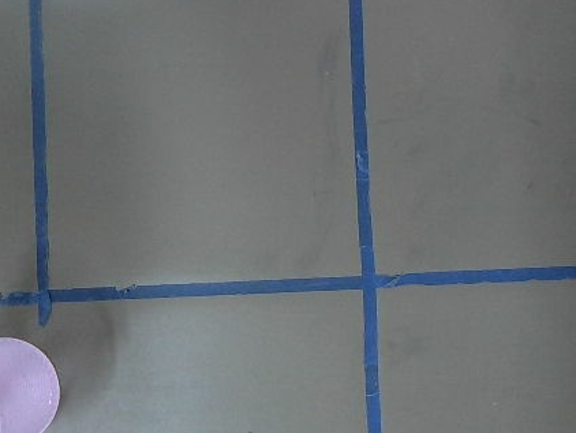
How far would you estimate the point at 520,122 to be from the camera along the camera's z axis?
1.557 feet

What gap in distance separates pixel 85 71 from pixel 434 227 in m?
0.289

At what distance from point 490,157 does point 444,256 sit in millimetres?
81

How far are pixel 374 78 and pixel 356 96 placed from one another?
0.062 ft

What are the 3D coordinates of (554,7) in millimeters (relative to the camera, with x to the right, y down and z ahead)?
(200, -157, 478)

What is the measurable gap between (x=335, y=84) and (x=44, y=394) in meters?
0.310

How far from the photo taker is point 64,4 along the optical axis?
1.624 ft

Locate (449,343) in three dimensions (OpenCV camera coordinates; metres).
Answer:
(0.121, 0.095, 0.468)

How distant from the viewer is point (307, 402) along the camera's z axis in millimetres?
471

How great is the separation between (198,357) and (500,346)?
0.226 metres

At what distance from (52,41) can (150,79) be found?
8.1 centimetres

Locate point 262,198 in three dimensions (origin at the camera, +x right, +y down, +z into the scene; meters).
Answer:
(-0.019, -0.013, 0.481)

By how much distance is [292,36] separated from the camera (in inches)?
19.14

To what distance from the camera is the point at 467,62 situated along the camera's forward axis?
0.479m

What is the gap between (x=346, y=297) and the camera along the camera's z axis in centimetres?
47.4

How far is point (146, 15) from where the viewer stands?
1.614 ft

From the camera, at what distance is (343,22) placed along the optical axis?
0.485 metres

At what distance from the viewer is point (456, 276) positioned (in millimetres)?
471
